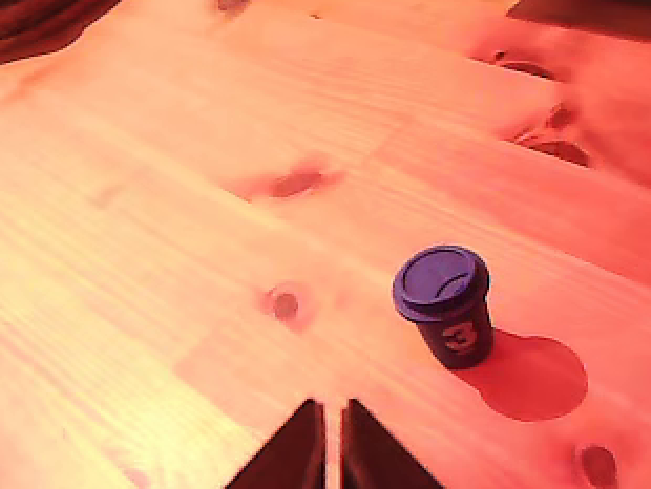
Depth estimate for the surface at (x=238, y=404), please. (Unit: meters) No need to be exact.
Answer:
I'd estimate 0.40m.
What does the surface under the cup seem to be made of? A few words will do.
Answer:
Wood with visible knots
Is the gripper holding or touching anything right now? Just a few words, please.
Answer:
Nothing, it looks empty
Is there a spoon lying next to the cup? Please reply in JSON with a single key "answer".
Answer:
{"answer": "no"}
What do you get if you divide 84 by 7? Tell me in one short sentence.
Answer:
84 divided by 7 is 12.
